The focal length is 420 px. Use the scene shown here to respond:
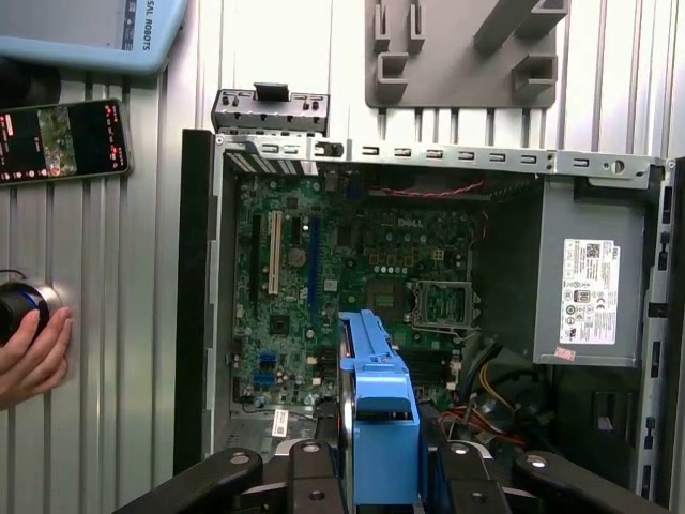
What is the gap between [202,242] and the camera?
291mm

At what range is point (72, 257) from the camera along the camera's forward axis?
462 millimetres

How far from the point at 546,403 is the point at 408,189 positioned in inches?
12.36

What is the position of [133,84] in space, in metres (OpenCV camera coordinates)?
(-0.228, -0.194, 0.456)

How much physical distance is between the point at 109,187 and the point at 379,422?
17.35 inches

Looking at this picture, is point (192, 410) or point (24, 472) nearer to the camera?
point (192, 410)

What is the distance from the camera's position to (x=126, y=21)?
42.4 centimetres

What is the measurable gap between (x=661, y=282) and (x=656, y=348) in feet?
0.16

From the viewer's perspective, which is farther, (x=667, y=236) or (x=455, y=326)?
(x=455, y=326)

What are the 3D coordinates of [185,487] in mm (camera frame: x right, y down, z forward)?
(-35, 50, 92)

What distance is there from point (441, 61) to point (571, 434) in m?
0.41

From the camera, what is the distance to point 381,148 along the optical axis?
291 millimetres

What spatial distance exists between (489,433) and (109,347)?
0.41 metres

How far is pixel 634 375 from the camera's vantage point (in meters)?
0.32

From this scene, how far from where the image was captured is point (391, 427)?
0.433 feet

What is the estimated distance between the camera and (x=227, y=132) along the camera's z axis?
33.6 cm

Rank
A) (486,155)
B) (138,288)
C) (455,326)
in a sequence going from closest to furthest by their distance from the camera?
(486,155) < (455,326) < (138,288)

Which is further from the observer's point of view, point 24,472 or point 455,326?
point 24,472

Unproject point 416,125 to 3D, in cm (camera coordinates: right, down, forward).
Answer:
(8.2, -15.0, 46.5)

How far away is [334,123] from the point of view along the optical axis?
1.514 ft

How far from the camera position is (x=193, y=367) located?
11.55 inches

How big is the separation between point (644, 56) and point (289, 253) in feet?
1.47

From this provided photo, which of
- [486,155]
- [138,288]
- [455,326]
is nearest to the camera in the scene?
[486,155]
